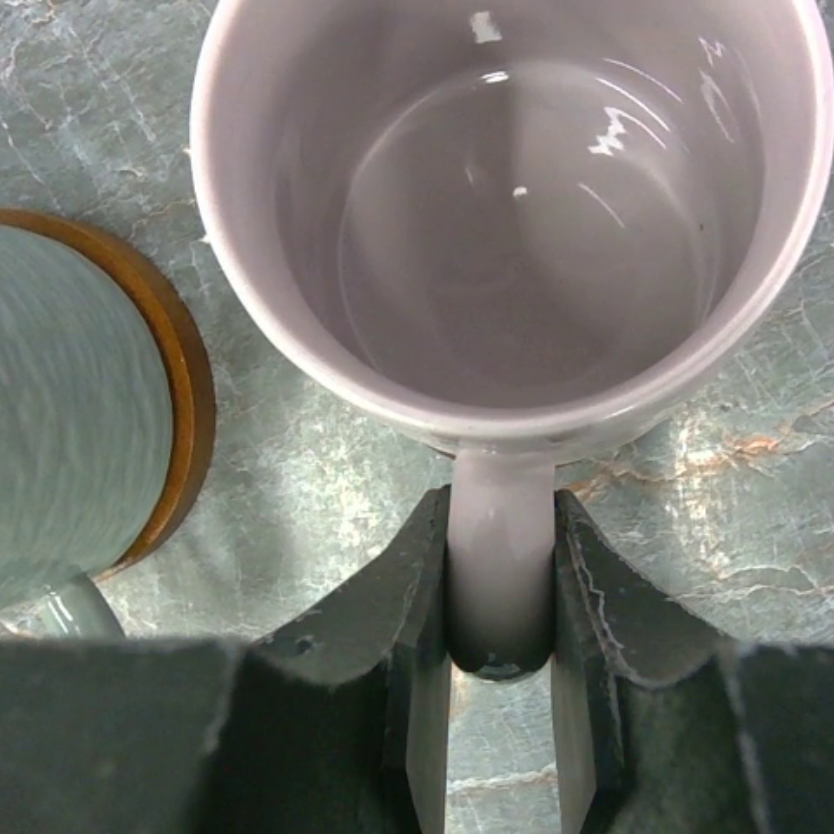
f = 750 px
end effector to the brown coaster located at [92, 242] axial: 8 centimeters
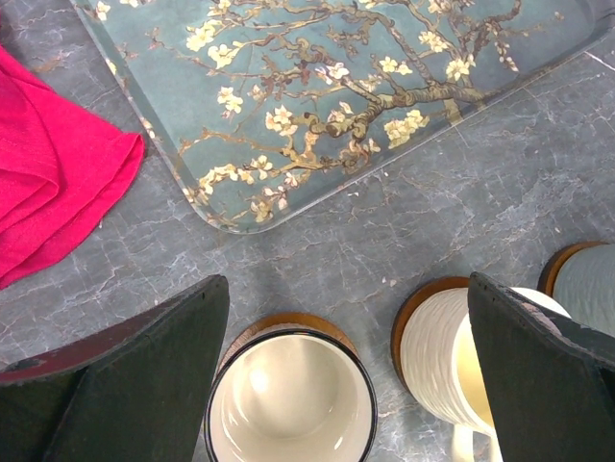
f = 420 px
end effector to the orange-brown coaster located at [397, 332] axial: 7 centimeters
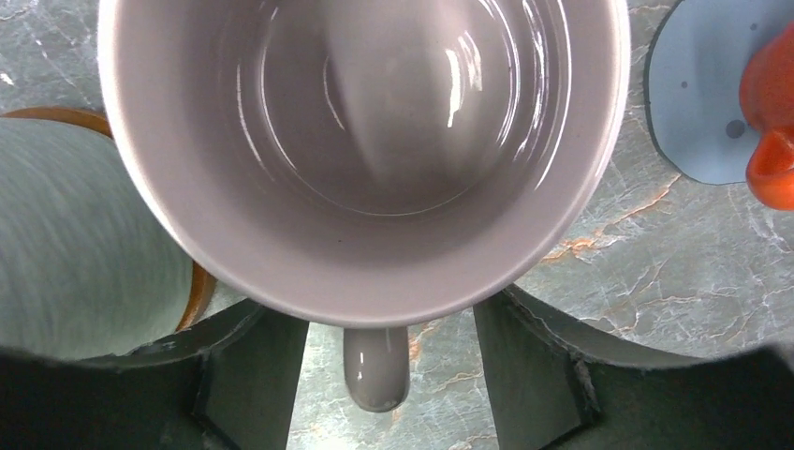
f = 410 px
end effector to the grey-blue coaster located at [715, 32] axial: 7 centimeters
